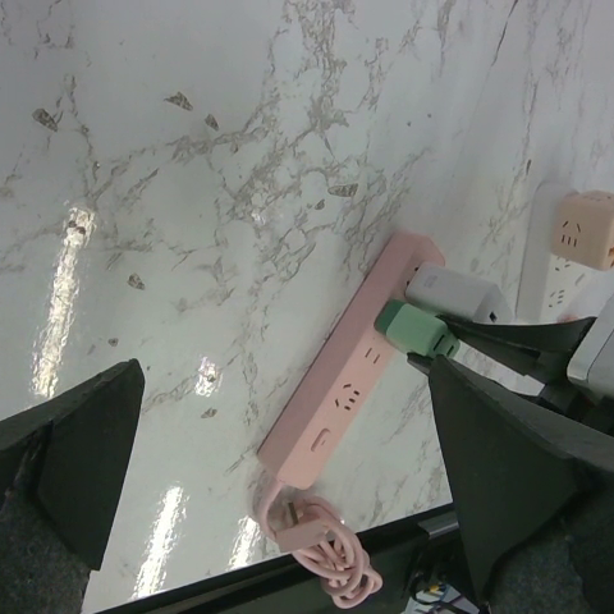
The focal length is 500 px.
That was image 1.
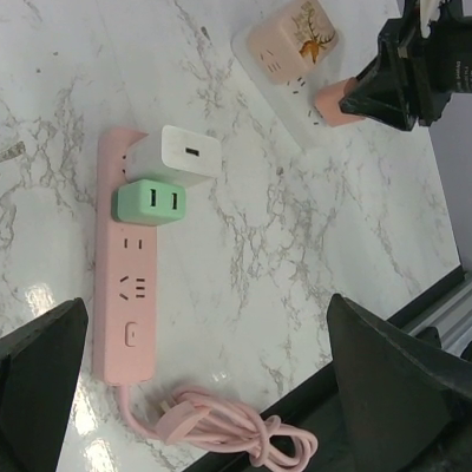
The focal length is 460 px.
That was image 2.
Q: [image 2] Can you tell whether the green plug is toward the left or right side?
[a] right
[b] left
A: b
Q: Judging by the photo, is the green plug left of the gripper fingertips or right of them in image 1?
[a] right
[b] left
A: a
